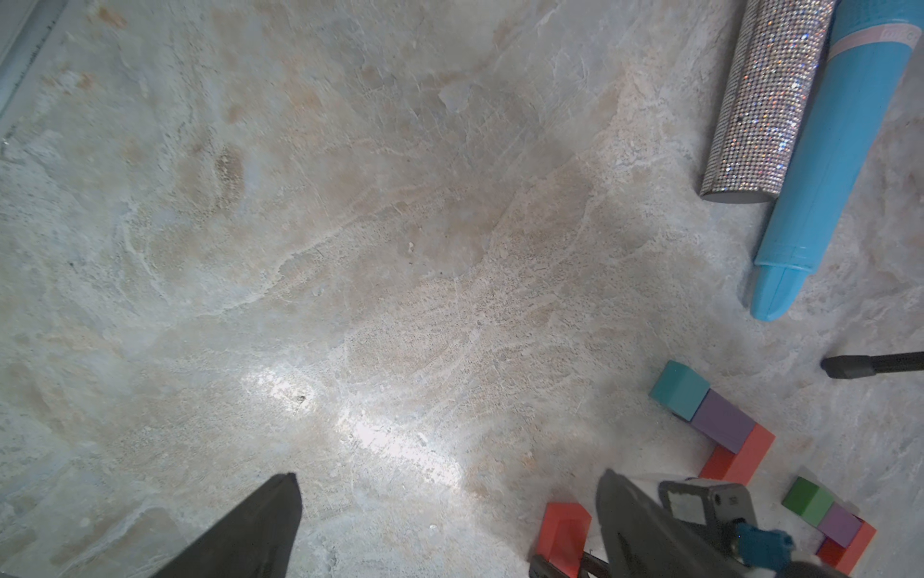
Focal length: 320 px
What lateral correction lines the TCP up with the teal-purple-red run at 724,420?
8.0in to the right.

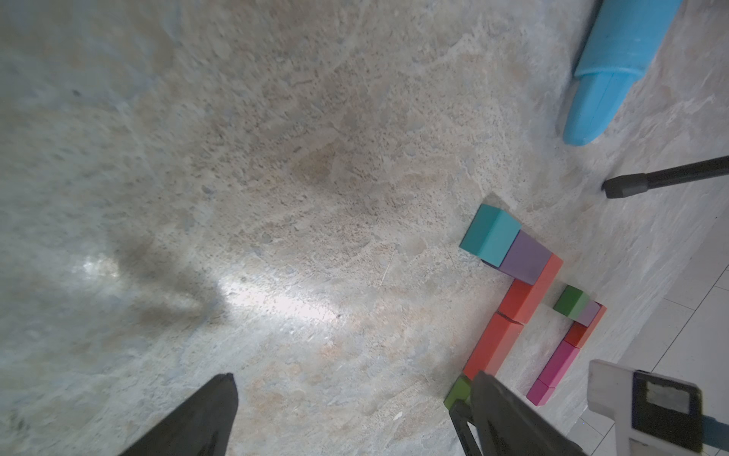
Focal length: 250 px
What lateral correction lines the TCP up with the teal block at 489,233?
3.2in to the right.

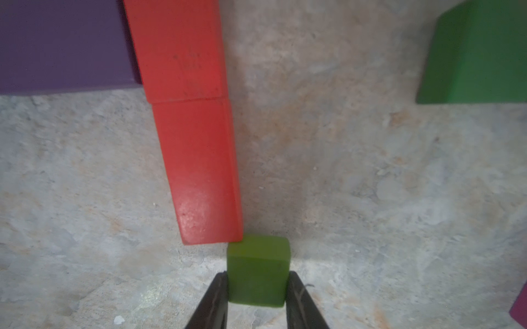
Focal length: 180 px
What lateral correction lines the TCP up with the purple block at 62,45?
2.7in to the left.

